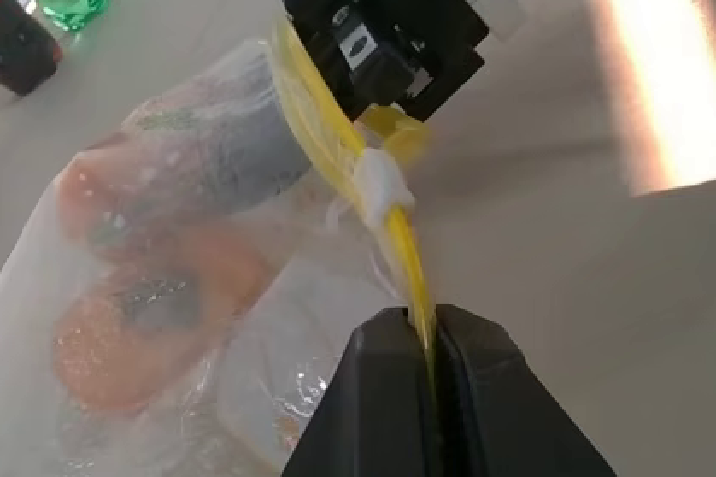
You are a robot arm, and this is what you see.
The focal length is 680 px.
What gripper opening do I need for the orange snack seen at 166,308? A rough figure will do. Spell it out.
seventy-seven millimetres

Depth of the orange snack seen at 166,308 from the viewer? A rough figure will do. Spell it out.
two hundred twenty-five millimetres

